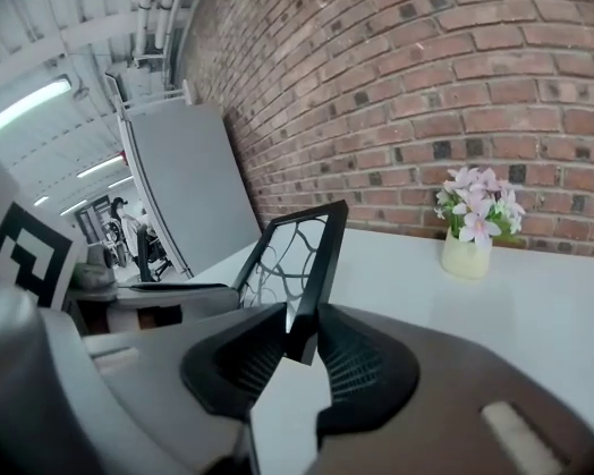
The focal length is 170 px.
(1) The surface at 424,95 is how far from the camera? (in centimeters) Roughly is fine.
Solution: 25
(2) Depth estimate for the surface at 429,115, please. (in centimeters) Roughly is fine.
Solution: 27
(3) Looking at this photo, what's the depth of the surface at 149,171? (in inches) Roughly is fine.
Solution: 25
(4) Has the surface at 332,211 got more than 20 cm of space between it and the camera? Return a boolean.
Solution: False
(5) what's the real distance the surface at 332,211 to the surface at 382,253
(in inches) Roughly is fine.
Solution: 13
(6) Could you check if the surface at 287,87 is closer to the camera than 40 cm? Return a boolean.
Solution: False
